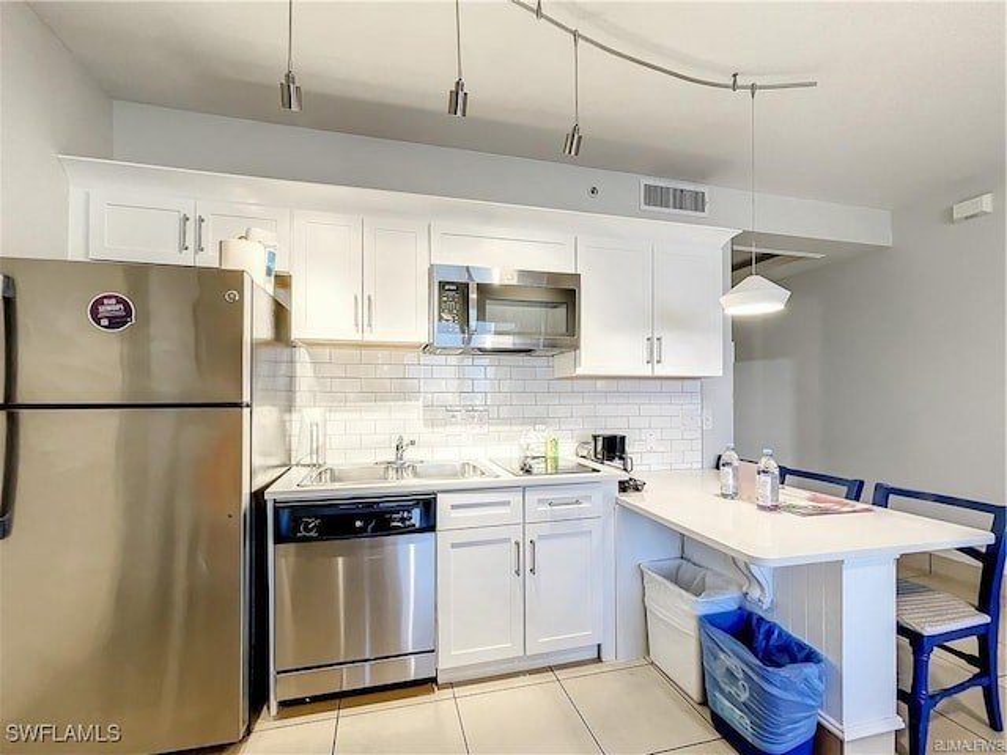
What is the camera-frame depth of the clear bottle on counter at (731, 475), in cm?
228.1
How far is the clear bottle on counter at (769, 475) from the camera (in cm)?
204.9
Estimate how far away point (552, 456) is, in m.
2.793
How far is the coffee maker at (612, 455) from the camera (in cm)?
287.7
